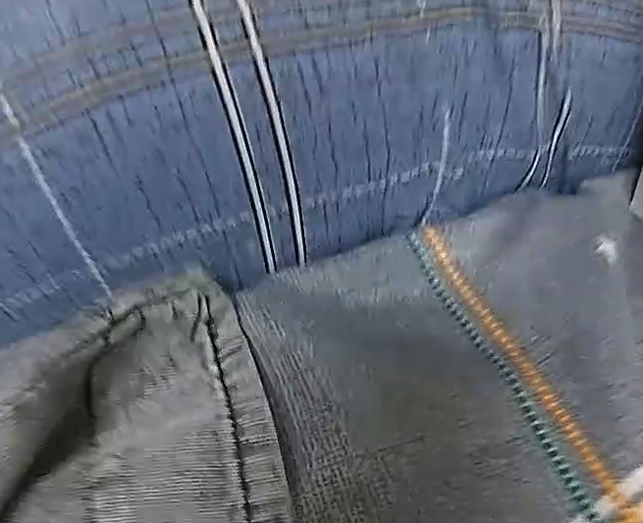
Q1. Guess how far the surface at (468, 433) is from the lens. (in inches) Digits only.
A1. 8.1

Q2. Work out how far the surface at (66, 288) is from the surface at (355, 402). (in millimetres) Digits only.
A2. 136

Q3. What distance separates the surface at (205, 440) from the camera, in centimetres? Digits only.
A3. 19.9

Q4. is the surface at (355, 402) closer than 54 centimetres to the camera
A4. Yes.

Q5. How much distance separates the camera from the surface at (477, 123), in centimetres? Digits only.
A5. 27.6

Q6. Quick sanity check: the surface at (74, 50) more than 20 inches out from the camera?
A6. No.

